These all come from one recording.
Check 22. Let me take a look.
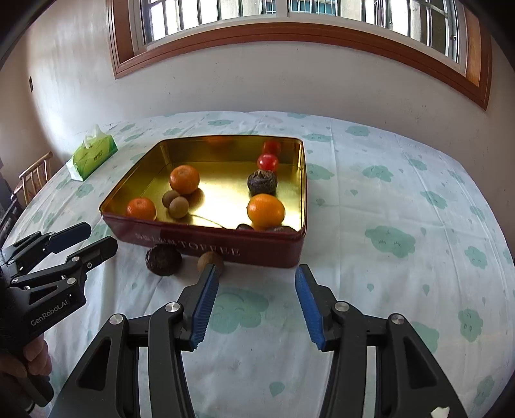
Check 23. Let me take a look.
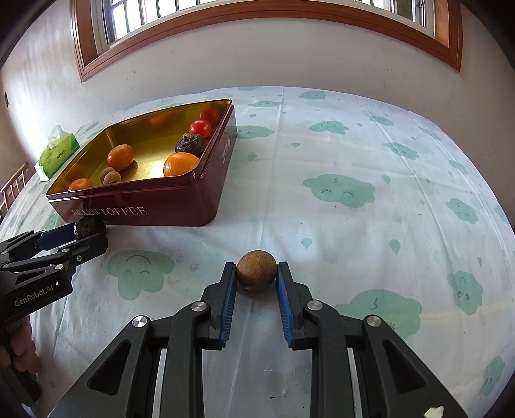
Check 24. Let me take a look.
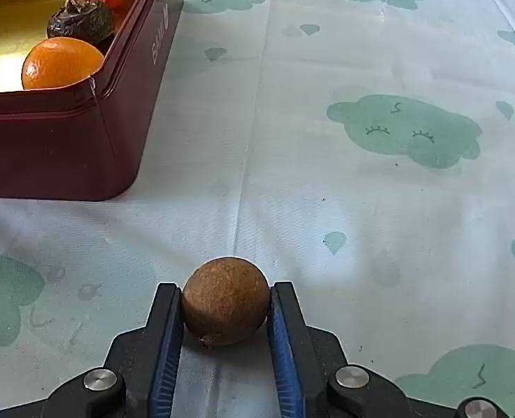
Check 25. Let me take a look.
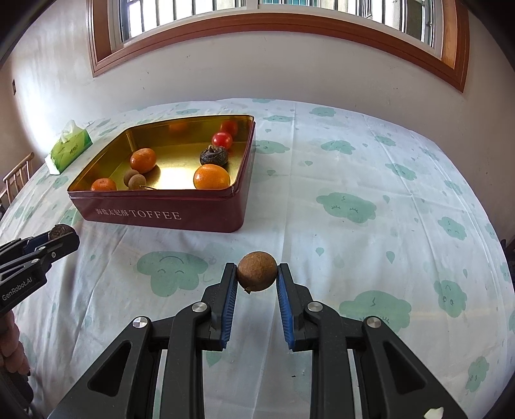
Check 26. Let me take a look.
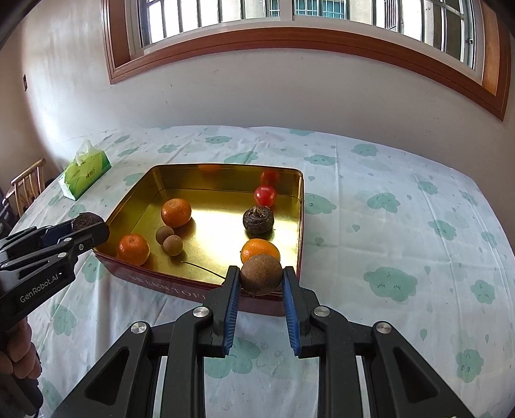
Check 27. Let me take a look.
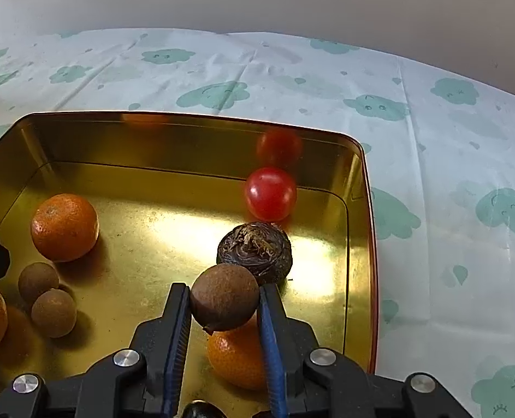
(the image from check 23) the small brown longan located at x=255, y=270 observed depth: 0.108 m
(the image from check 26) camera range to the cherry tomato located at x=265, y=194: 0.272 m
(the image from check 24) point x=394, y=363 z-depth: 0.121 m
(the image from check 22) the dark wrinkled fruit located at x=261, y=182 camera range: 0.239 m
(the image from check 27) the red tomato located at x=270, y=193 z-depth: 0.185 m
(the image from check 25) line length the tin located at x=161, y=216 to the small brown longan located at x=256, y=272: 0.118 m
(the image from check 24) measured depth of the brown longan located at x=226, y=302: 0.109 m
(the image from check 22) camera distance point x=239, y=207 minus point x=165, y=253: 0.065 m
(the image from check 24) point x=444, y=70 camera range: 0.214 m
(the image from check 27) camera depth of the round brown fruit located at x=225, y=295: 0.108 m
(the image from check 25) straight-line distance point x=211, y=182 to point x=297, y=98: 0.520 m
